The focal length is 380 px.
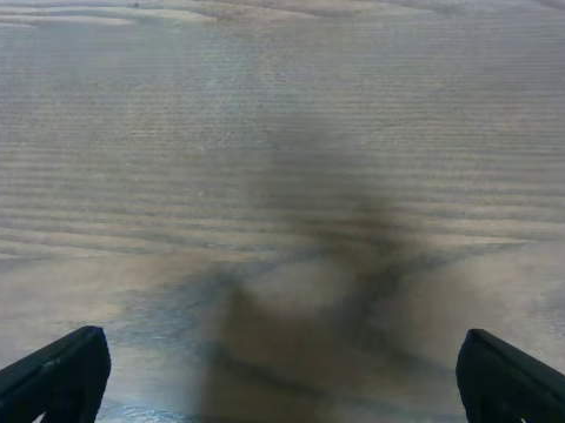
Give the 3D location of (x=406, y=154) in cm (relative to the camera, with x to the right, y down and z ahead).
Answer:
(7.2, -3.3, 22.1)

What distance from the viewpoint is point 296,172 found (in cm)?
21.7

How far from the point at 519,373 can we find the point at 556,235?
15.9 centimetres

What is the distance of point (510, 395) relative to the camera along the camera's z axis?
7.5 cm

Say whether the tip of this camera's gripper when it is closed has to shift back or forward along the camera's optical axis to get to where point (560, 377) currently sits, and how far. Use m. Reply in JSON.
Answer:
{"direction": "back", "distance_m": 0.026}

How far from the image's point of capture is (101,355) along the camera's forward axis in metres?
0.095

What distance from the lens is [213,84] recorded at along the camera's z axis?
0.814 ft

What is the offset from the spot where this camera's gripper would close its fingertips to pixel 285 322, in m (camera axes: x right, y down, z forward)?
(0.003, 0.019, 0.086)

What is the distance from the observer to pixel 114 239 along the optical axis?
0.201 meters

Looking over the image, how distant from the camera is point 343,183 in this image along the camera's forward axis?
21.3 centimetres

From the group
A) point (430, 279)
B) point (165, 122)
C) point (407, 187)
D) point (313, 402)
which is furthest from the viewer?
point (165, 122)

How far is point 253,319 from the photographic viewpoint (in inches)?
7.15

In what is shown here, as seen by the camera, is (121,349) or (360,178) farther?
(360,178)

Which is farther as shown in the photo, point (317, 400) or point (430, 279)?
point (430, 279)

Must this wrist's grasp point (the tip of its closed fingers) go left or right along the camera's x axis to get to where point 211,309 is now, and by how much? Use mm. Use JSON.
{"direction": "left", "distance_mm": 33}

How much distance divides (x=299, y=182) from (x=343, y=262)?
5.1cm

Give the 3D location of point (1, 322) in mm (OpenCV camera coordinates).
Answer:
(-137, 54, 183)

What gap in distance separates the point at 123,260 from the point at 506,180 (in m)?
0.212

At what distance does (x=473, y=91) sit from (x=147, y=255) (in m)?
0.219

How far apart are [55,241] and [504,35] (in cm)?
31.2

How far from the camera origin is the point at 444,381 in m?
0.168

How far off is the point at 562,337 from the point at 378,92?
0.541 feet

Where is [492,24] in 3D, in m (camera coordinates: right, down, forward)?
(0.148, -0.132, 0.268)

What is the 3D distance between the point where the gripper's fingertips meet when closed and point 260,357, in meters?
0.086

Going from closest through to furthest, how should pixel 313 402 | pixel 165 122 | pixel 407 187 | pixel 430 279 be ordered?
pixel 313 402 → pixel 430 279 → pixel 407 187 → pixel 165 122

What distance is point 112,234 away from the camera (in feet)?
0.664

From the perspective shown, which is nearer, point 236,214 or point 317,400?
point 317,400
